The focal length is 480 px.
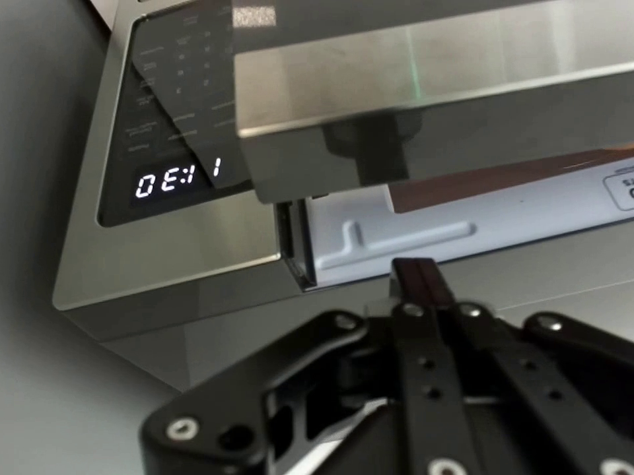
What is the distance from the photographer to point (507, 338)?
4.37 inches

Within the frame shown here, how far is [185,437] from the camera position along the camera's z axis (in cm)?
8.4

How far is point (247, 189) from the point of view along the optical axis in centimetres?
21.3

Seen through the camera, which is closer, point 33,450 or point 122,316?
point 122,316

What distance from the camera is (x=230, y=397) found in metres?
0.094

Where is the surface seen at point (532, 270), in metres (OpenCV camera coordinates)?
(0.097, 0.015, 0.218)

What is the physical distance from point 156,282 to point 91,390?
0.146m

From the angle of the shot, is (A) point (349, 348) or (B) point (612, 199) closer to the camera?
(A) point (349, 348)

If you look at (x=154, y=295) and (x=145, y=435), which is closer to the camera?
(x=145, y=435)

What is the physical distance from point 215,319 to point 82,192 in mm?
90

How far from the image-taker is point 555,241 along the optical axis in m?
0.202

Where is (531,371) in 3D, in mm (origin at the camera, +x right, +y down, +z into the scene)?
(42, 26, 95)

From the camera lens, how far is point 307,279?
0.213 metres

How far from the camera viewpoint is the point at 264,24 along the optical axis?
166 mm

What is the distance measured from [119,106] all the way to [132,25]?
0.078 metres

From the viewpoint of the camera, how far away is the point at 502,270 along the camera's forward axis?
0.215 metres

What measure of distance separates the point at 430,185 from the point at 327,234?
54mm

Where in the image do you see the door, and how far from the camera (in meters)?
(492, 66), 0.139 meters
